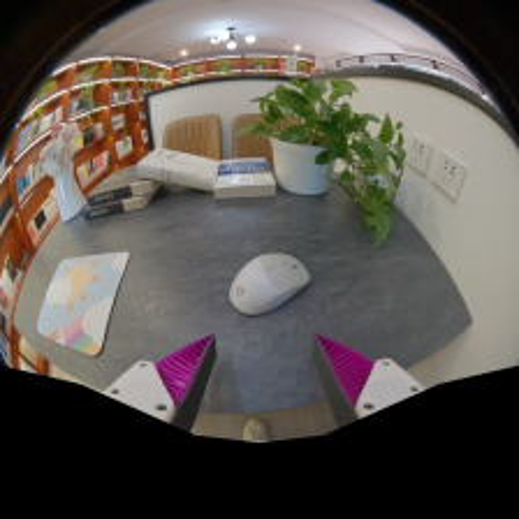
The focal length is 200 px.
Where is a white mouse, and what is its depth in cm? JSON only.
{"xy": [267, 281], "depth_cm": 23.4}
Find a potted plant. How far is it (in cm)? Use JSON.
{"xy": [311, 126], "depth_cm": 30.5}
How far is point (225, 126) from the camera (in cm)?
118.3
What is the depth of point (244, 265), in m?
0.301
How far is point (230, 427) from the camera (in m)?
0.745
